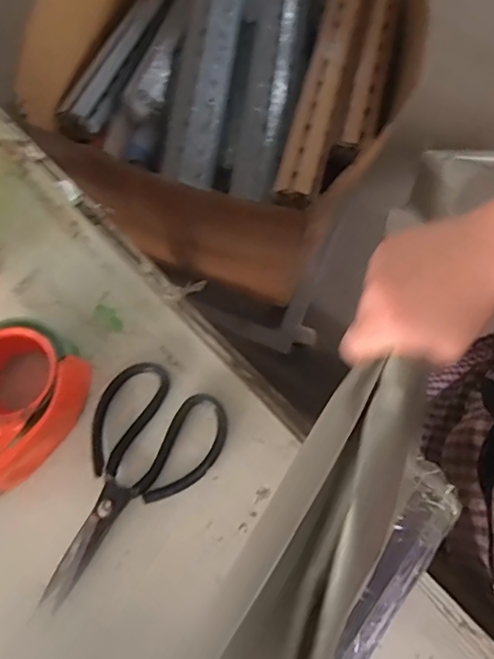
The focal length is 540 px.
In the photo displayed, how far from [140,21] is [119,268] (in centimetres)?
77.1

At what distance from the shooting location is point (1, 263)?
54.9 cm

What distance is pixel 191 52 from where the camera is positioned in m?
1.021

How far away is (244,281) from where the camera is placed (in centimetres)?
113.4

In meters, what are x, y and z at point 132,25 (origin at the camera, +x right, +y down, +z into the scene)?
(-0.230, -0.612, 1.062)

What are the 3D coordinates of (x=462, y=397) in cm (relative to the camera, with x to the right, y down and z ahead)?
(27.3, 8.5, 66.7)

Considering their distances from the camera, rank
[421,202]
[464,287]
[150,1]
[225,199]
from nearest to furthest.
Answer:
[464,287]
[225,199]
[150,1]
[421,202]

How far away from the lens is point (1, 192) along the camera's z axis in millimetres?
558

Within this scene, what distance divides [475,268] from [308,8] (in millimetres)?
979

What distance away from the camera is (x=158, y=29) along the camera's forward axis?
1.048m

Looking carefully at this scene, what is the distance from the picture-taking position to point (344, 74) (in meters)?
0.969

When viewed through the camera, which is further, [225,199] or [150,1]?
[150,1]

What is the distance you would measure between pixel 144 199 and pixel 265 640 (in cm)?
75.0

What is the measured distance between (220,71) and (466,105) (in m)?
1.070

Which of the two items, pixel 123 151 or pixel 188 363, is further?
pixel 123 151

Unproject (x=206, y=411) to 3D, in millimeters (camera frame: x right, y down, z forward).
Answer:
(-36, 74, 499)

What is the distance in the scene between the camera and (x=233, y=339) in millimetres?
1245

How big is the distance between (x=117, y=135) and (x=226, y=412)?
79.7 centimetres

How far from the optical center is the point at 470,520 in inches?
19.37

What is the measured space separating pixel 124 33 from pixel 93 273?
2.471ft

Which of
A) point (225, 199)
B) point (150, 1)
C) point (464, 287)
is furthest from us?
point (150, 1)

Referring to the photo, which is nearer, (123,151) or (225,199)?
(225,199)

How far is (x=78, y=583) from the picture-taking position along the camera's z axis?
0.470 m
